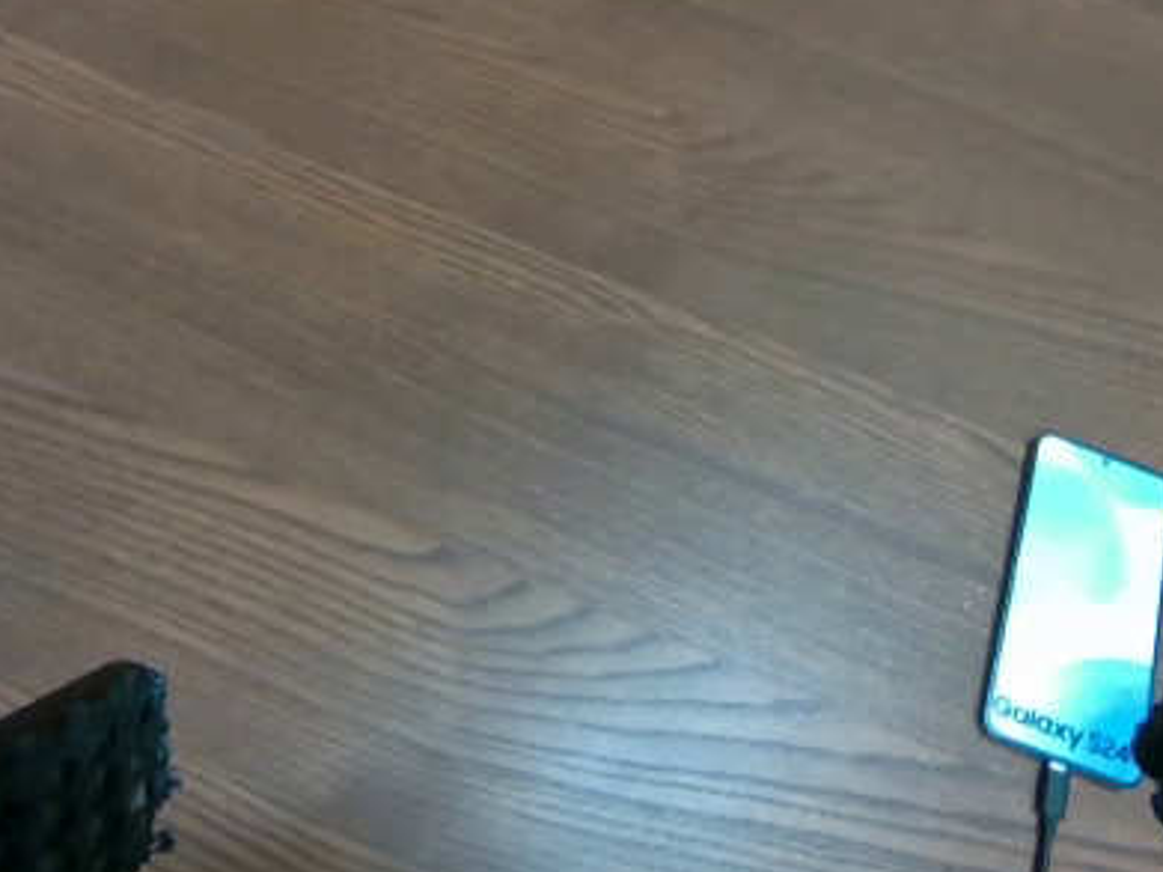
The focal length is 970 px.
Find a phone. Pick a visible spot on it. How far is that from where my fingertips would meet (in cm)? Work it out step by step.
Where the fingertips would meet: pixel (623, 722), depth ~ 9.5 cm
Phone: pixel (1078, 644), depth ~ 44.9 cm
Ahead = object depth - fingertip depth = 44.9 - 9.5 = 35.4 cm
Right of the fingertips ~ 20.8 cm
Down from the fingertips ~ 9.0 cm
Distance = sqrt(ahead**2 + right**2 + down**2) = sqrt(35.4**2 + 20.8**2 + 9.0**2) = 42.0 cm
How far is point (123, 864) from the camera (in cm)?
8.4
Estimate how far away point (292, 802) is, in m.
0.38
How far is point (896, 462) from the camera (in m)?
0.48
